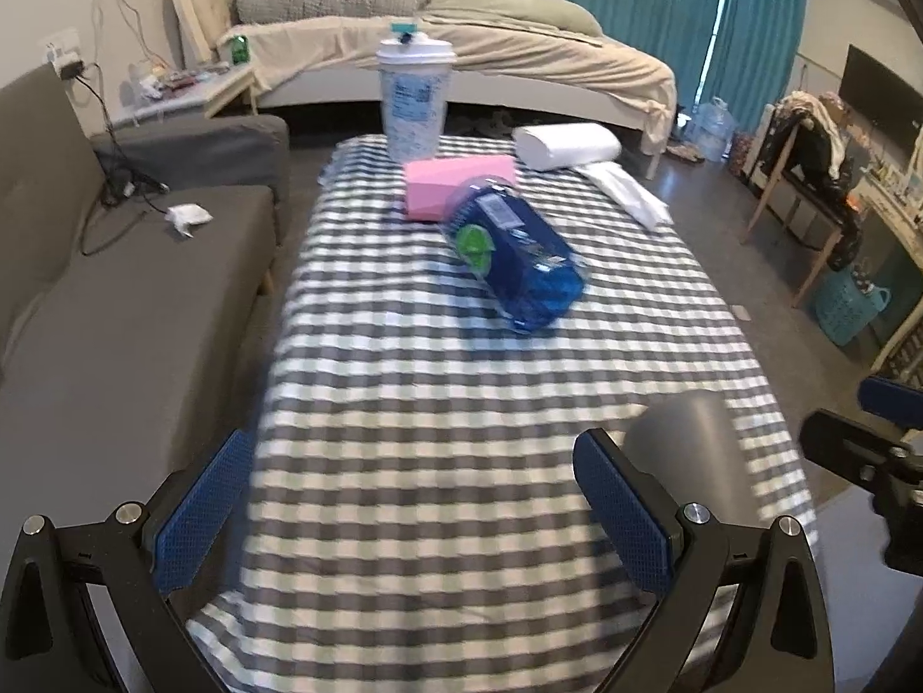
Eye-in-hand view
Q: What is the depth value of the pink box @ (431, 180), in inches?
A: 12.5 in
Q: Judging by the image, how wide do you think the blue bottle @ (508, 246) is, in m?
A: 0.061 m
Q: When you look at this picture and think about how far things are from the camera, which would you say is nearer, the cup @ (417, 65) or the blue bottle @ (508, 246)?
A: the blue bottle
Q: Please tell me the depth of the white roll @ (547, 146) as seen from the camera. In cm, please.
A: 41.3 cm
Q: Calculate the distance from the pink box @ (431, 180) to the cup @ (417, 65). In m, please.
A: 0.143 m
